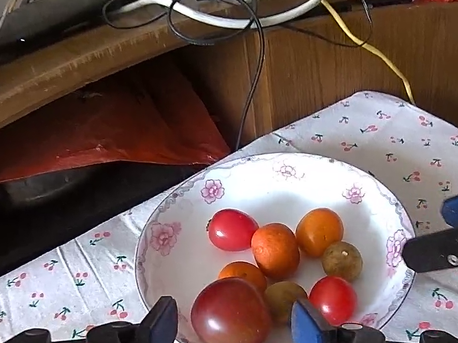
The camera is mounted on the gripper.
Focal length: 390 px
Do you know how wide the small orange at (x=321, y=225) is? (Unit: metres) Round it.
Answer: 0.03 m
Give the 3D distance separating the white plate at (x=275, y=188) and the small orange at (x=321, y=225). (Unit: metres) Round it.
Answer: 0.07 m
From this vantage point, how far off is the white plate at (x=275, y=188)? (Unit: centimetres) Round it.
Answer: 31 cm
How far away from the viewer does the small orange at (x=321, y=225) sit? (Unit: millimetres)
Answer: 250 mm
